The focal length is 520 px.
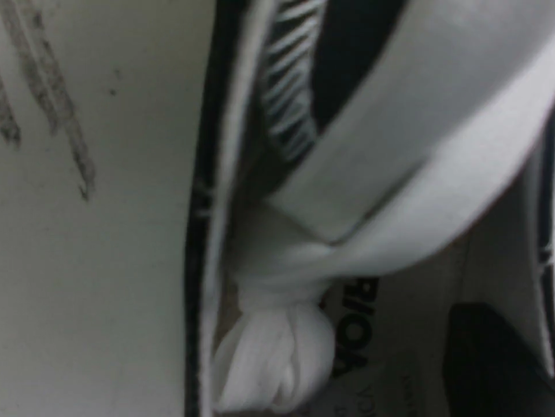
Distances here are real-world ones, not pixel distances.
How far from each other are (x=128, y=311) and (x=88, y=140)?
48 mm

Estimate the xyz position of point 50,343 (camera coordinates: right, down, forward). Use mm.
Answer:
(-62, 37, 143)

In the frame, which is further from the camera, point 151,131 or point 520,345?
point 151,131

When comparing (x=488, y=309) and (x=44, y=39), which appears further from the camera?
(x=44, y=39)

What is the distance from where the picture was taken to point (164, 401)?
0.150 metres

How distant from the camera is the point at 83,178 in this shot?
14.1cm

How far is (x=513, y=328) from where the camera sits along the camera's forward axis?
0.095 meters

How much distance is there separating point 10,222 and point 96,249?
0.075ft

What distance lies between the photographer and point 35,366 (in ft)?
0.469

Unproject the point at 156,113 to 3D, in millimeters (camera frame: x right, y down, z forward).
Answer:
(-33, -26, 143)

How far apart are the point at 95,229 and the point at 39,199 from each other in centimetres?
1.6

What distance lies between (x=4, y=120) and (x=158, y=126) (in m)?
0.038

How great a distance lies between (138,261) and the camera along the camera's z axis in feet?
0.479

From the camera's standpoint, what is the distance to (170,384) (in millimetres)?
150

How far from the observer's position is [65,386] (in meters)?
0.145

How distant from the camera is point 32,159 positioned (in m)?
0.138

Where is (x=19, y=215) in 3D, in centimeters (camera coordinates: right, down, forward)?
(-6.8, 0.2, 13.9)

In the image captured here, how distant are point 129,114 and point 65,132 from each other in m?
0.017

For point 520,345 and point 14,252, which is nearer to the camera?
point 520,345

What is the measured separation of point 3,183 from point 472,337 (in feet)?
0.388

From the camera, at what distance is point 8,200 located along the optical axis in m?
0.138
